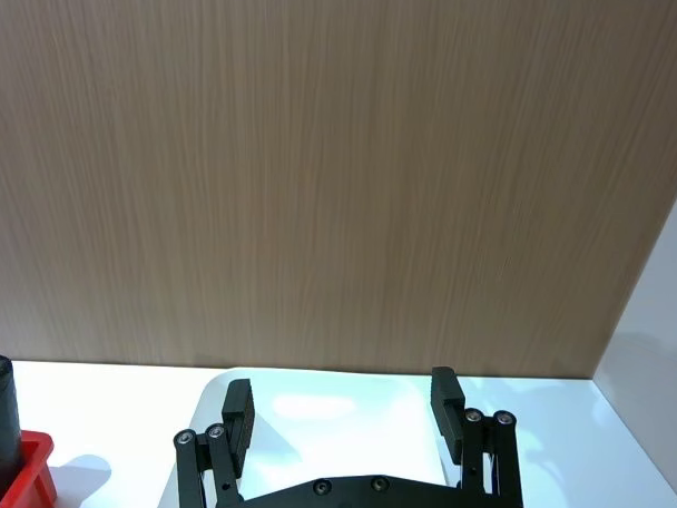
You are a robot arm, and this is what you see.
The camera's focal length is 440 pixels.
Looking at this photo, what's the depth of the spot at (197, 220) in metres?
0.458
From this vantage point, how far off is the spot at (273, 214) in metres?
0.457
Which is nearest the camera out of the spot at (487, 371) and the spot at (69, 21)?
spot at (69, 21)
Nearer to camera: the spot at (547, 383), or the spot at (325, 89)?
spot at (325, 89)
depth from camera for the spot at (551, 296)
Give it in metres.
0.515
